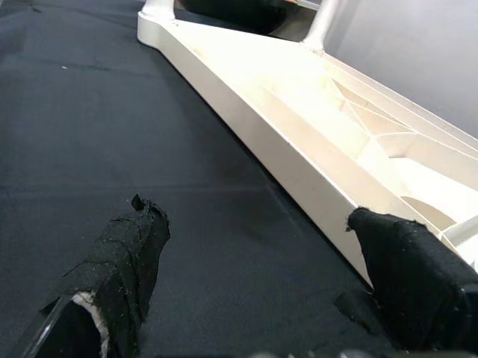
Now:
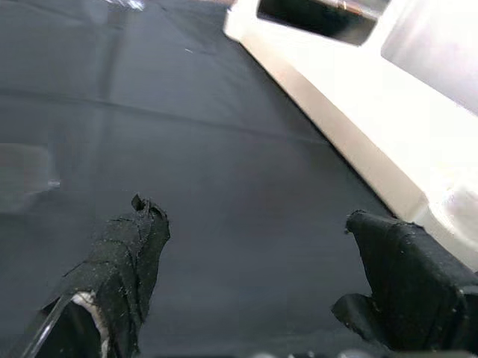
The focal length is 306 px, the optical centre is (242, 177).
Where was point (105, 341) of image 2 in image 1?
on the gripper
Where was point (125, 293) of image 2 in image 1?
on the gripper
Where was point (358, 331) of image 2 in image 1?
on the gripper
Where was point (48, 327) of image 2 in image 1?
on the gripper
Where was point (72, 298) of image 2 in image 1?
on the gripper
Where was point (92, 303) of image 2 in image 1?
on the gripper
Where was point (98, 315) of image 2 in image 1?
on the gripper
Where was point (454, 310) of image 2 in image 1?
on the gripper
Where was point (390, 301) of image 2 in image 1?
on the gripper
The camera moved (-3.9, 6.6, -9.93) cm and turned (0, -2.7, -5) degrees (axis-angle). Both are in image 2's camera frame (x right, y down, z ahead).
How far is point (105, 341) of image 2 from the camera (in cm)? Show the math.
In image 1: it moves with the camera, so can't triangulate
Depth ≈ 6.3 cm
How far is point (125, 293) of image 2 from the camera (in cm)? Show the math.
In image 1: it moves with the camera, so can't triangulate
Depth ≈ 6.9 cm
